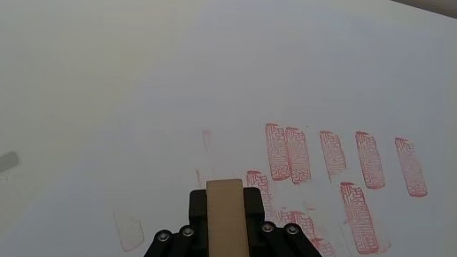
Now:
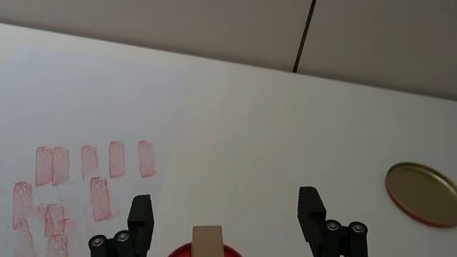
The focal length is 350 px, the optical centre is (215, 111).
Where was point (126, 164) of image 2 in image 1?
[384, 170]
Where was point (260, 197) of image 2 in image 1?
out of view
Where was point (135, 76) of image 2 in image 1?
[371, 38]
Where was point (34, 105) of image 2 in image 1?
[252, 63]
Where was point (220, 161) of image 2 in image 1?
out of view
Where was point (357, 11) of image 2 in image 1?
out of view
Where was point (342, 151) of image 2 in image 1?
out of view
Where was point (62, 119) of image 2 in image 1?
[289, 87]
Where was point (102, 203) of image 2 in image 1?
[362, 225]
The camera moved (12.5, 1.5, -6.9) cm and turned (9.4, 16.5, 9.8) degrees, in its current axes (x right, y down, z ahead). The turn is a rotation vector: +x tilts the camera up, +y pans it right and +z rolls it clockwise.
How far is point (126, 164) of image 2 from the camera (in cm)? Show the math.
In image 1: (384, 170)
Lens distortion: small
Corrected for the turn = (384, 170) rotated by (-9.4, -16.5, -9.8) degrees = (288, 203)
Disparity in x = 288 - 126 = 162 px
Pixels from centre = 288 - 215 = 73 px
Depth = (focal length · move right - pixels from centre · move ahead) / disparity = (350 · 12.5 - 73 · (-6.9)) / 162 = (4375 - (-503.7)) / 162 = 4878.7 / 162 = 30.1 cm
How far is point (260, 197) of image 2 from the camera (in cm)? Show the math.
In image 1: out of view, so can't triangulate
Depth ≈ 29.2 cm
